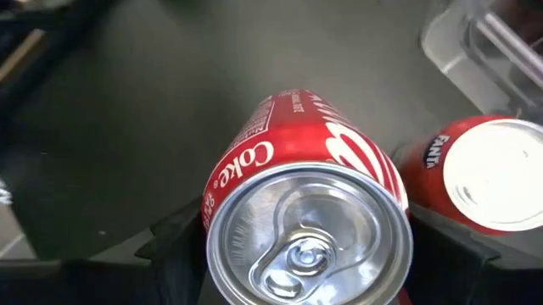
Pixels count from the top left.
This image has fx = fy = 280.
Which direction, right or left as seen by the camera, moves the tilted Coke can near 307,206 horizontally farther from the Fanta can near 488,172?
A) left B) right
A)
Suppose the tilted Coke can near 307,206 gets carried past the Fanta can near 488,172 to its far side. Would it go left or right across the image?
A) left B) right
B)
